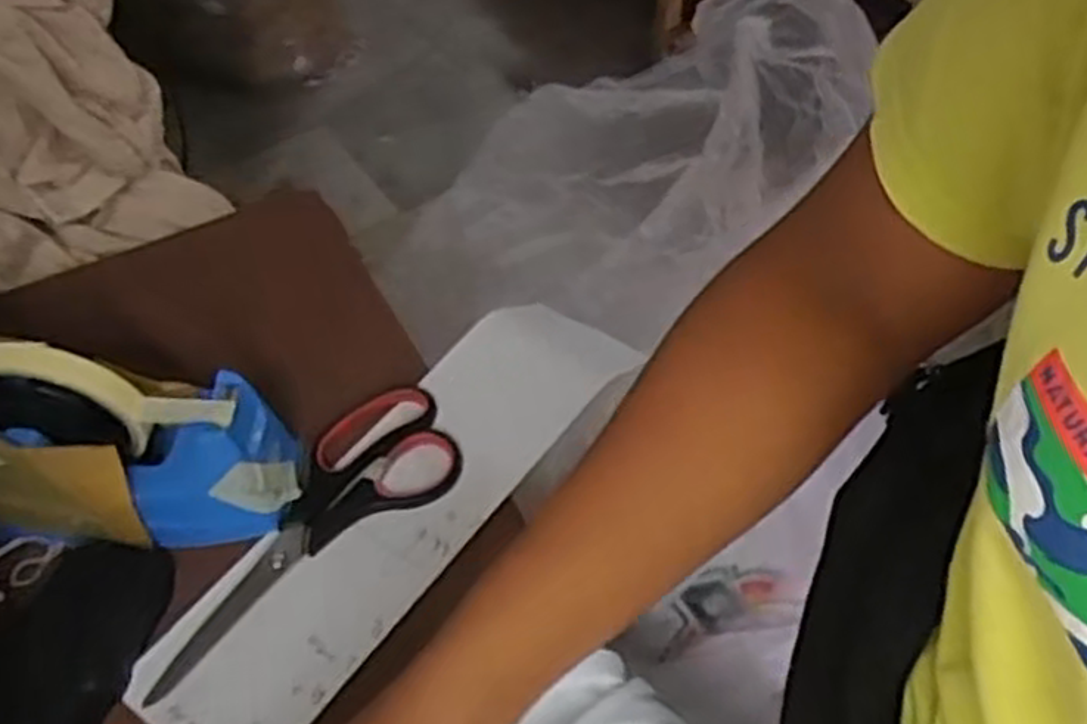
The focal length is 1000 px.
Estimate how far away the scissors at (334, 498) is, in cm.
48.6
